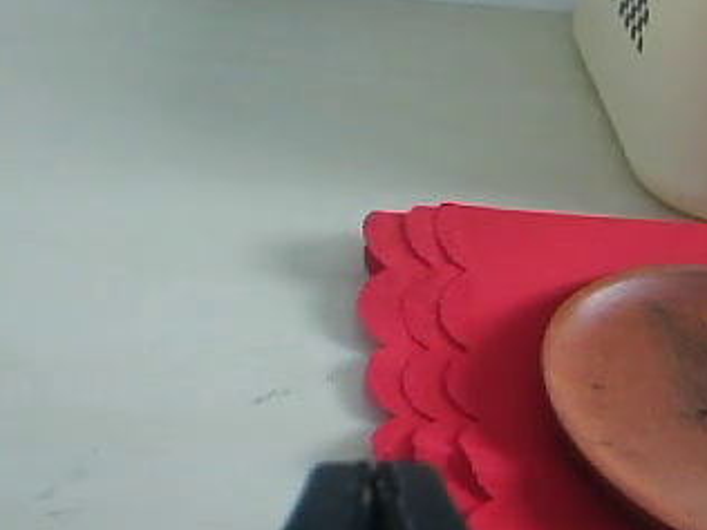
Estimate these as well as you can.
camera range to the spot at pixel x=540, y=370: 38 centimetres
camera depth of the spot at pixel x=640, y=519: 33 centimetres
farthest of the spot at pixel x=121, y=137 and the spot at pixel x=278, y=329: the spot at pixel x=121, y=137
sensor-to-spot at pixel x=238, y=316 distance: 41 centimetres
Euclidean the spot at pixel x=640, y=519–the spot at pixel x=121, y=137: 29 centimetres
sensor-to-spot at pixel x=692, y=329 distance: 40 centimetres
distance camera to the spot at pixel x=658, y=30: 48 centimetres
